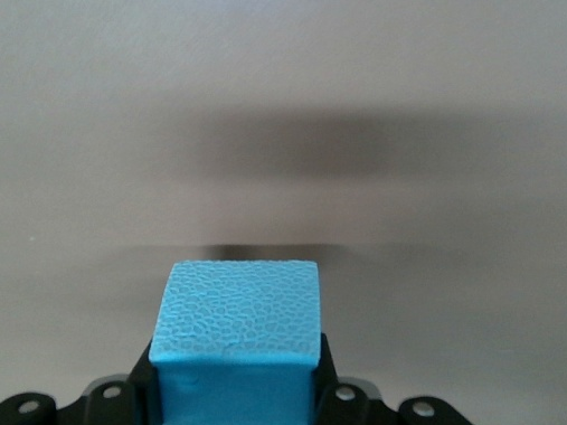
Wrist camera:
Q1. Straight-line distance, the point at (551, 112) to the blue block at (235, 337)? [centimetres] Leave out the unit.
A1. 17.0

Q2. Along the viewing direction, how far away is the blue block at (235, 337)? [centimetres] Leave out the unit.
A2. 13.6

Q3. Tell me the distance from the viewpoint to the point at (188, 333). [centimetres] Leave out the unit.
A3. 13.7

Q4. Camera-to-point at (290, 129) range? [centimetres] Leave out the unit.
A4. 19.8

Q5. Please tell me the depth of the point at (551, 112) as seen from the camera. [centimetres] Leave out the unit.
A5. 19.5

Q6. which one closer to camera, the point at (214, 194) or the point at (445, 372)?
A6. point at (214, 194)

